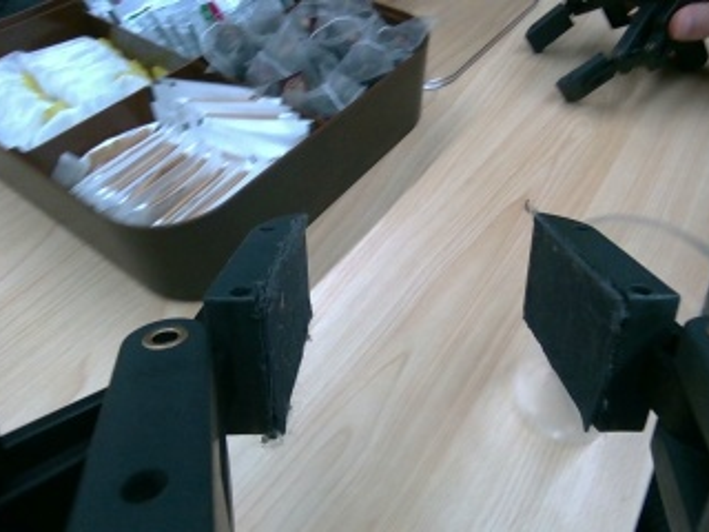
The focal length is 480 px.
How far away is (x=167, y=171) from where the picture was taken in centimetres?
26.2

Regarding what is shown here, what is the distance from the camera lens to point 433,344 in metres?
0.252

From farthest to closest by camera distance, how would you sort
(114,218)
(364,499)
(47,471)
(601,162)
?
(601,162) → (114,218) → (364,499) → (47,471)

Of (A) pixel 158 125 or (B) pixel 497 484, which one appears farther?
(A) pixel 158 125

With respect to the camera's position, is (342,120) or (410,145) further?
(410,145)

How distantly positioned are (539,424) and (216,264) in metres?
0.180

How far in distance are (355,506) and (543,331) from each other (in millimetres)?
144

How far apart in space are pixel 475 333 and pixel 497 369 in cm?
2.2

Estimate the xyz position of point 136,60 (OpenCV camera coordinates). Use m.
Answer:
(-0.163, -0.154, 0.369)

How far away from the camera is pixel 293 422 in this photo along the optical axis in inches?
9.02

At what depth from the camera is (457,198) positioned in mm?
316

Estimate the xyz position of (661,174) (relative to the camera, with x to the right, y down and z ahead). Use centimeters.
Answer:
(22.1, -6.6, 32.9)

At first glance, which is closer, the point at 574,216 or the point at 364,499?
the point at 364,499

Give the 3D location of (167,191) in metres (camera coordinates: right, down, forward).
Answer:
(-0.096, -0.038, 0.253)

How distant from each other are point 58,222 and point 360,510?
0.801ft

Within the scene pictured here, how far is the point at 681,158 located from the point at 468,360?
0.796 feet

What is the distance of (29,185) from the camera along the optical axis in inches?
11.16

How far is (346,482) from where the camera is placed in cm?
21.3

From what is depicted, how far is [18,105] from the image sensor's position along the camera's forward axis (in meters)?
0.323

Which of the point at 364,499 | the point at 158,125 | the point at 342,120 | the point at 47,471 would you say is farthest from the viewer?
the point at 158,125

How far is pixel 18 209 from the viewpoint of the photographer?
0.320 meters

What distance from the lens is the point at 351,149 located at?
299 millimetres

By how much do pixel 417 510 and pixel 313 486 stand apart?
4.6 centimetres
